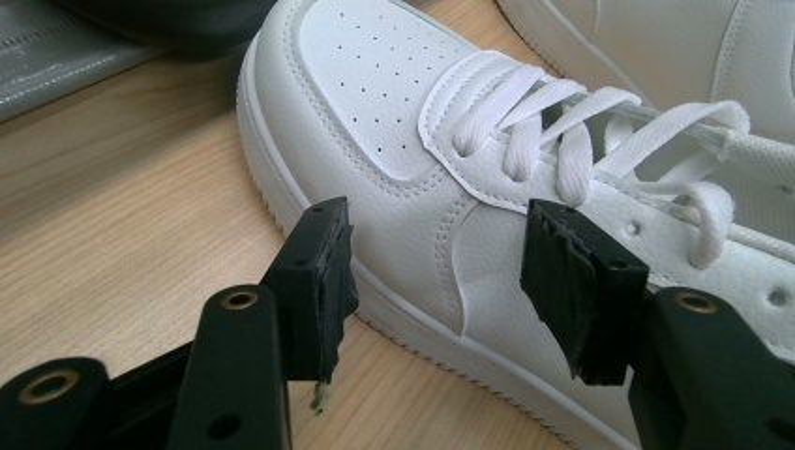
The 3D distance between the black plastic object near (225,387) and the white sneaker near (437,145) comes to 8.4 cm.
